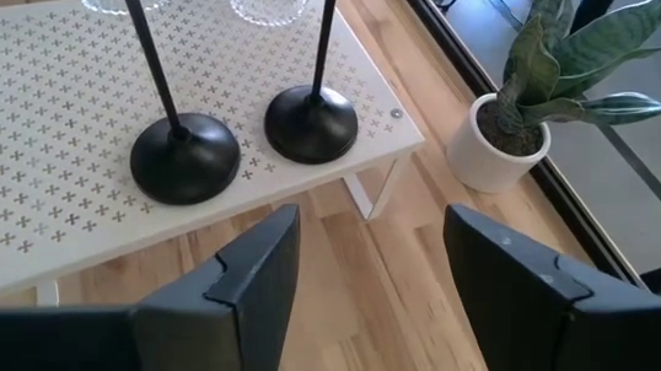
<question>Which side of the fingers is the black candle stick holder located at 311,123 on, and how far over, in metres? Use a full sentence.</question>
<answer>I need to move sideways to line up with the black candle stick holder located at 311,123, and the move is 0.032m left.</answer>
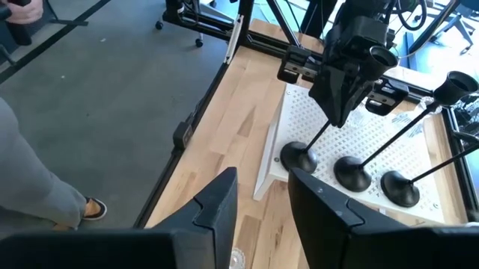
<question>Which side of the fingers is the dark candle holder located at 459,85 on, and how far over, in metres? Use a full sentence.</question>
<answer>I need to move sideways to line up with the dark candle holder located at 459,85, and the move is 0.216m right.</answer>
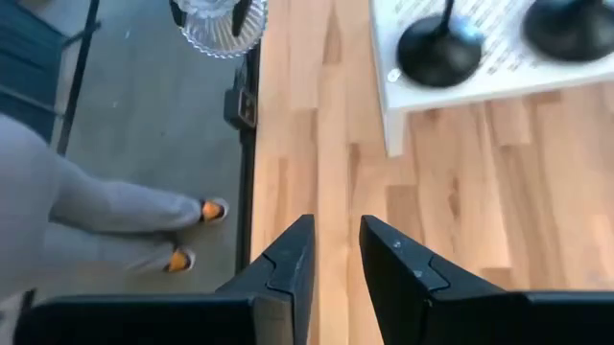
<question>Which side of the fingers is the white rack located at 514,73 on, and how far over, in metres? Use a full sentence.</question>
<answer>I need to move sideways to line up with the white rack located at 514,73, and the move is 0.152m right.</answer>
